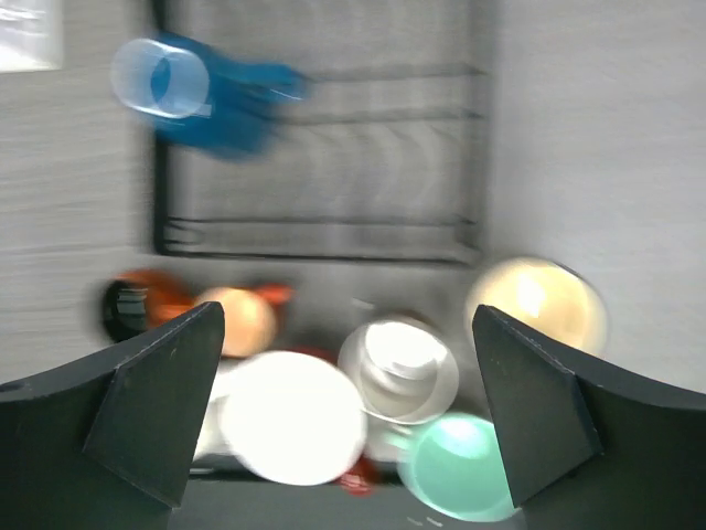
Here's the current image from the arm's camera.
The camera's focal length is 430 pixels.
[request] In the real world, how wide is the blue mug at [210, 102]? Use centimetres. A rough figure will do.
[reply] Maybe 7 centimetres.
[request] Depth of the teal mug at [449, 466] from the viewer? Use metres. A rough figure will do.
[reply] That's 0.39 metres.
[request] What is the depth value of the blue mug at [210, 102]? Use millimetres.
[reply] Approximately 288 millimetres.
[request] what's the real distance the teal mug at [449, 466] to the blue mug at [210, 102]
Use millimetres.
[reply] The distance is about 356 millimetres.
